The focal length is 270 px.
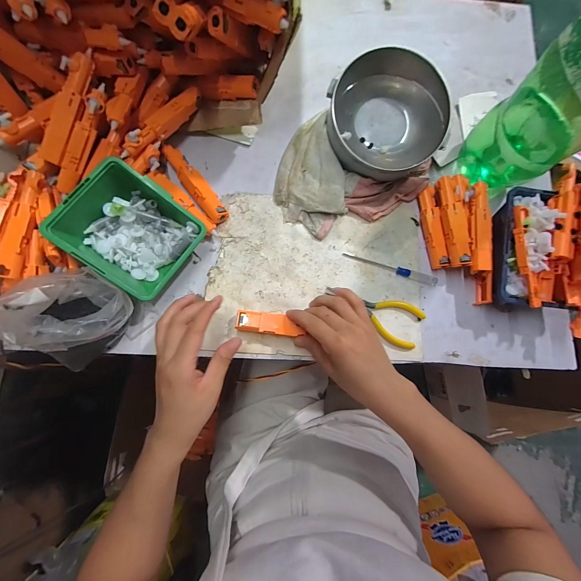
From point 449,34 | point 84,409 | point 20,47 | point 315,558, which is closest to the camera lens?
point 315,558

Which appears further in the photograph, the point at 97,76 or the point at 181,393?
the point at 97,76

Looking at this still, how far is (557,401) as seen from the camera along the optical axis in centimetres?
83.1

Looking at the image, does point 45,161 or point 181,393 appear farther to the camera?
point 45,161

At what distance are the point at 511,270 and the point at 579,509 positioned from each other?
1165 millimetres

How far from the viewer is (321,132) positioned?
35.9 cm

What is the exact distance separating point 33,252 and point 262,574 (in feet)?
1.246

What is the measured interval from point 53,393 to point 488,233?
3.666ft

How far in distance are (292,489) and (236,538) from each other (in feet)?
0.262

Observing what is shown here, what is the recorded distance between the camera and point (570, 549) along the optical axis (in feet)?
2.929

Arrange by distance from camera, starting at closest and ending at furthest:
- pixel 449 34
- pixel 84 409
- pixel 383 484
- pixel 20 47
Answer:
pixel 20 47, pixel 383 484, pixel 449 34, pixel 84 409

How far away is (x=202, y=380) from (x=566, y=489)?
134.3cm

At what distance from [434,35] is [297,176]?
1.116ft

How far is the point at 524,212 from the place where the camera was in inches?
12.86

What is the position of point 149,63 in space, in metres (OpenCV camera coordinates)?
(-0.171, -0.274, 0.329)

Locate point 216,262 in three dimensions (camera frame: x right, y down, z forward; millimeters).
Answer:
(-93, -36, 346)

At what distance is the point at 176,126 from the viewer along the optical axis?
1.126ft

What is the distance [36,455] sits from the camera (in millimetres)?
734

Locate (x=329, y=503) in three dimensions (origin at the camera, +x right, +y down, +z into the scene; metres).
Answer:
(0.046, 0.251, 0.322)

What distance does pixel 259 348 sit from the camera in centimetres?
33.0

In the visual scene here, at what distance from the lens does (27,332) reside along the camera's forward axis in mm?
260

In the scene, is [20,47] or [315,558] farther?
[20,47]

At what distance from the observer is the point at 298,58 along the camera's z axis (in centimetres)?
40.8
